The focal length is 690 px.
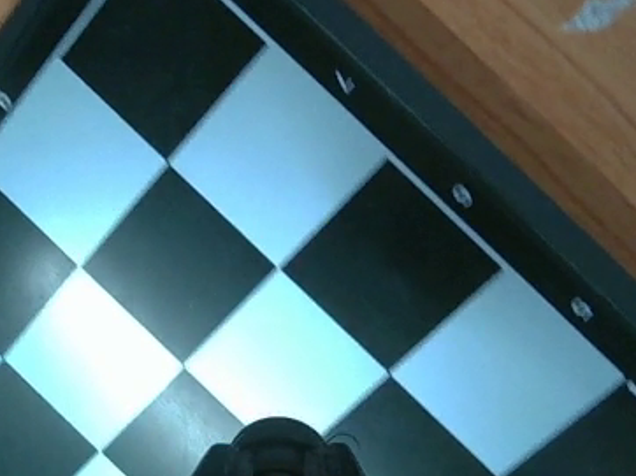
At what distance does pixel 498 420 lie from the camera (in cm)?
14.2

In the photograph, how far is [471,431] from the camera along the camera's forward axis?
0.14 meters

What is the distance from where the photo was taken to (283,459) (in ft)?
0.30

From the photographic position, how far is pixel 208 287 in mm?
145

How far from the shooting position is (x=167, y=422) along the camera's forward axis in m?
0.15

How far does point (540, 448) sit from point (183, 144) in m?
0.10

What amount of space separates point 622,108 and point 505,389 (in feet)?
0.20

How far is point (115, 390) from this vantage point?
0.15m

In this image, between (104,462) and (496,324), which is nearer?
(496,324)

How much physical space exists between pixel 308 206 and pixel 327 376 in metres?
0.04

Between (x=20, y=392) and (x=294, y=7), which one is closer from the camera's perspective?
(x=294, y=7)

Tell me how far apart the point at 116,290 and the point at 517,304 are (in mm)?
83

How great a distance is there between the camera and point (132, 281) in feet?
0.48

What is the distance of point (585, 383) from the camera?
13.7cm

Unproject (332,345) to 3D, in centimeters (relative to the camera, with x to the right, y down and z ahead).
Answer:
(0.3, 2.2, 14.3)

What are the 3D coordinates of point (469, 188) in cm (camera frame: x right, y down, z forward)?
(2.9, -0.9, 13.3)

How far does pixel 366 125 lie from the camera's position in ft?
0.44

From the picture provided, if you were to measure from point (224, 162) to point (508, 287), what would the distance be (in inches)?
2.41

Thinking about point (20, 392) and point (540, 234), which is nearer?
point (540, 234)

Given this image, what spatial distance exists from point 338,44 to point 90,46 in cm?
5.1

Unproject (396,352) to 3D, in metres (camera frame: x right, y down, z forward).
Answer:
(0.016, 0.023, 0.142)
